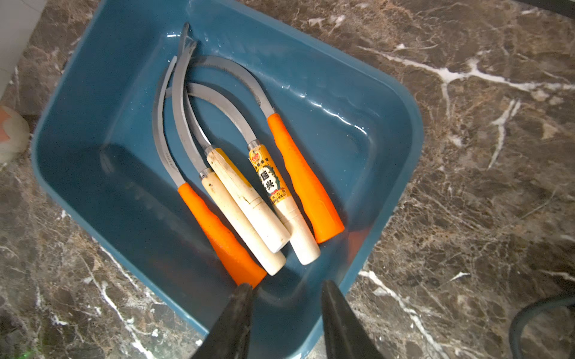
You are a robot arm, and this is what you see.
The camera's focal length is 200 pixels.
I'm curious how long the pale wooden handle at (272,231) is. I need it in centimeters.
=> 13 centimetres.
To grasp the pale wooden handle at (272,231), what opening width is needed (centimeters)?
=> 2 centimetres.
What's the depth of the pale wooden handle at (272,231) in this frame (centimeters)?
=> 19 centimetres.
